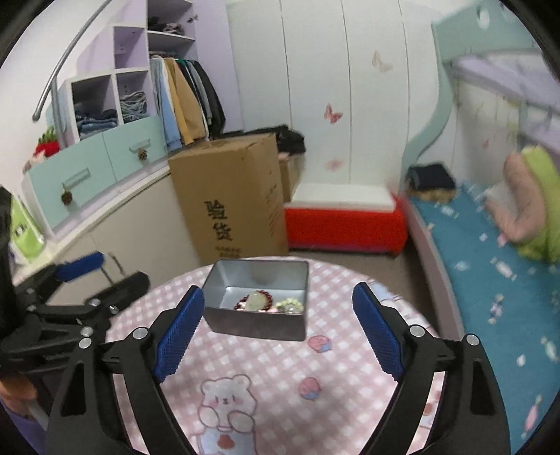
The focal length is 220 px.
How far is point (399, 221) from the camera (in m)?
1.160
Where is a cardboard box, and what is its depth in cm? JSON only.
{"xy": [288, 161], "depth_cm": 122.8}
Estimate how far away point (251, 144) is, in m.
0.799
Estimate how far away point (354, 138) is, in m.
1.297
